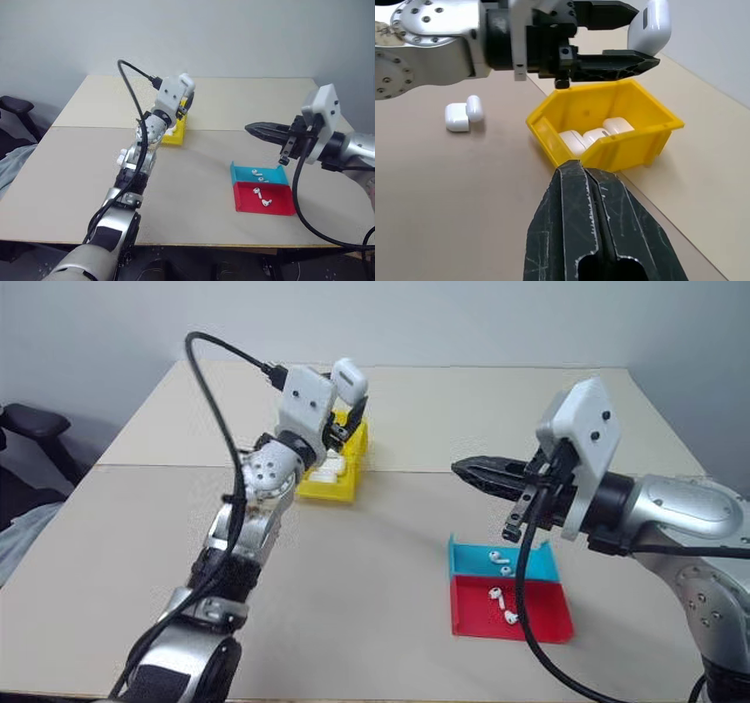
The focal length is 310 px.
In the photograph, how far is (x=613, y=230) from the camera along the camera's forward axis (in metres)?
0.06

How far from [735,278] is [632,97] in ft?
0.88

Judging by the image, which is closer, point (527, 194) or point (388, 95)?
point (388, 95)

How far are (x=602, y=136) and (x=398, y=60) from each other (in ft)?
0.93

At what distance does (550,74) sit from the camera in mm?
264

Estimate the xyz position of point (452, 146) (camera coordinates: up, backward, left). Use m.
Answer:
(-0.007, -0.400, 0.144)

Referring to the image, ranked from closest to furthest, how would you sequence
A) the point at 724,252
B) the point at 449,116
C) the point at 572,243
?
the point at 572,243 → the point at 724,252 → the point at 449,116

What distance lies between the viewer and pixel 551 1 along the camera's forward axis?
210 millimetres

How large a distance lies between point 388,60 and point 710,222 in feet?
1.27

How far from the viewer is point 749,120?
58.6cm

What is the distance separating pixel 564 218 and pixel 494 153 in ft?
1.14

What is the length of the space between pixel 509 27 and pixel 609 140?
6.69 inches

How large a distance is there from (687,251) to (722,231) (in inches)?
2.65

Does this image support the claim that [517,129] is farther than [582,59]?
Yes

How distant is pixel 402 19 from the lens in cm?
22.7

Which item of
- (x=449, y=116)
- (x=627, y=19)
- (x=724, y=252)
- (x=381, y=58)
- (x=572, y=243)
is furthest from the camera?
(x=449, y=116)

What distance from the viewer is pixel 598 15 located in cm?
27.8

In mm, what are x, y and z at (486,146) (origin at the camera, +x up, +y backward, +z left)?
(-7, -410, 101)

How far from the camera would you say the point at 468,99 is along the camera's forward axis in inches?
16.95

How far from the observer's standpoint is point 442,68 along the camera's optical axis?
0.795ft

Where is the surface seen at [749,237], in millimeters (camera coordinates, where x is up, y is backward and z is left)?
(-122, -375, -233)

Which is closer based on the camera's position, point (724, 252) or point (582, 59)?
point (582, 59)

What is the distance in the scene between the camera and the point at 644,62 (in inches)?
10.19
